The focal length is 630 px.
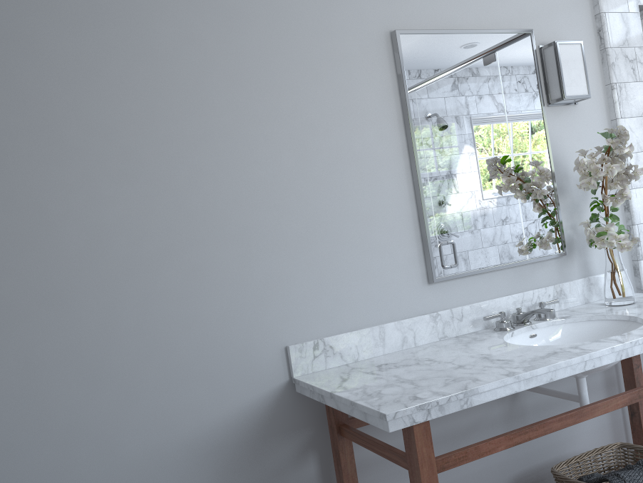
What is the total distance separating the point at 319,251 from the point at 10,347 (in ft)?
3.37

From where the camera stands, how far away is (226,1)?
2.15m

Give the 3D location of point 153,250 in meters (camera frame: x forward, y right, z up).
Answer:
(2.01, -0.54, -0.03)

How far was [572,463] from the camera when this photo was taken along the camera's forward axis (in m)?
2.43

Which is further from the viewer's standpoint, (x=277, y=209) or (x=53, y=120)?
(x=277, y=209)

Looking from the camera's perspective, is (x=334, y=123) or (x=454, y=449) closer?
(x=334, y=123)

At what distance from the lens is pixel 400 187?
2409 millimetres

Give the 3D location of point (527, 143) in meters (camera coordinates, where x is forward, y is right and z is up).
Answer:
(2.65, 0.86, 0.41)

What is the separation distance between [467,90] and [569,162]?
62 cm

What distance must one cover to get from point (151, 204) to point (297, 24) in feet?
2.76

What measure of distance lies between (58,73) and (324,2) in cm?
98

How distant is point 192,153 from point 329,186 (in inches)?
20.0

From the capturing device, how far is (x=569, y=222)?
276cm

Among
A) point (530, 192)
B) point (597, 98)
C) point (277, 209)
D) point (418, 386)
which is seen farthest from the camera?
point (597, 98)

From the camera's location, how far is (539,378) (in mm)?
1830

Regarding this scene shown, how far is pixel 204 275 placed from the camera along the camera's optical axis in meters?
2.08

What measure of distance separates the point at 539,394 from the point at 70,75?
2151 millimetres

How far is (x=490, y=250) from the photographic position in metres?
2.54

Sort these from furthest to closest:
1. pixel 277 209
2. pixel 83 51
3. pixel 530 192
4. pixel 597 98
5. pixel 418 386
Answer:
pixel 597 98 > pixel 530 192 > pixel 277 209 > pixel 83 51 > pixel 418 386

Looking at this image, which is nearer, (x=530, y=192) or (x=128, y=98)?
(x=128, y=98)

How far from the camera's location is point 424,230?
2.42 metres

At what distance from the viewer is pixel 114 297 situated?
1.95 metres

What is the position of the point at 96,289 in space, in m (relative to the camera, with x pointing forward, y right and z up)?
(1.93, -0.69, -0.15)
